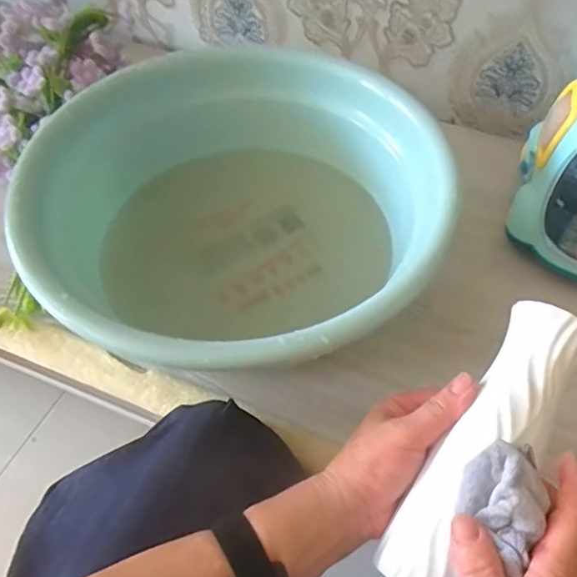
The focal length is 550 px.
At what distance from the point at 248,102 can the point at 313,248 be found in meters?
0.16

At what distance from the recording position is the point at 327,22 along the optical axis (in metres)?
0.72

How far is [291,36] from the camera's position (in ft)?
2.46

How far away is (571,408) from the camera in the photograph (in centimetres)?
47.0

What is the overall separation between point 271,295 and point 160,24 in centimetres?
51.3

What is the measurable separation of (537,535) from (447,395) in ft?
0.32

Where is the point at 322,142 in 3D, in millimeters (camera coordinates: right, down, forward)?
(36, -153, 585)

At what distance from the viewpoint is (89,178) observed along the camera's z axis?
20.39 inches

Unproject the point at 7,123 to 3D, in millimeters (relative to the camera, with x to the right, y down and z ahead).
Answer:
(-282, -165, 572)

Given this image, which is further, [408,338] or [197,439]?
[408,338]

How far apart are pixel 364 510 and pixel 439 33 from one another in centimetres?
56.8

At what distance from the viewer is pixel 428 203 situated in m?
0.47

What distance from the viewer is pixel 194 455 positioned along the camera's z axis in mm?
383

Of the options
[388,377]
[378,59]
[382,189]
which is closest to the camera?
[388,377]

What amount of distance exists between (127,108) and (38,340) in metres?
0.24

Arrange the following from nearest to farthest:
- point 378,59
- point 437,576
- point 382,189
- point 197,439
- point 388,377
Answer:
point 437,576, point 197,439, point 388,377, point 382,189, point 378,59

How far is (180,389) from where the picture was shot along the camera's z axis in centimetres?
49.3

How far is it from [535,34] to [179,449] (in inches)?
22.86

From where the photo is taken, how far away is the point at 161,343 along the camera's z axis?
37.5cm

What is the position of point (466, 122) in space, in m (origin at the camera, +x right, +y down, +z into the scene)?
(0.238, -0.222, 0.737)

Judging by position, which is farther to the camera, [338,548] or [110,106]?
[110,106]

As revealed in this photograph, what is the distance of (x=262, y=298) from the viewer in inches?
21.14

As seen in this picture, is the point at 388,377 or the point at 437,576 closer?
the point at 437,576
